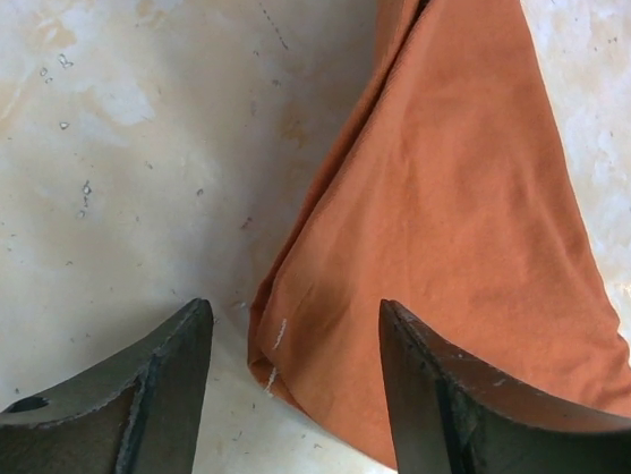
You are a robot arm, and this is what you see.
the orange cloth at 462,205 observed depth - 19.6 cm
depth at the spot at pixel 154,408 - 8.8 cm
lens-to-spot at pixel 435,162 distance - 19.2 cm
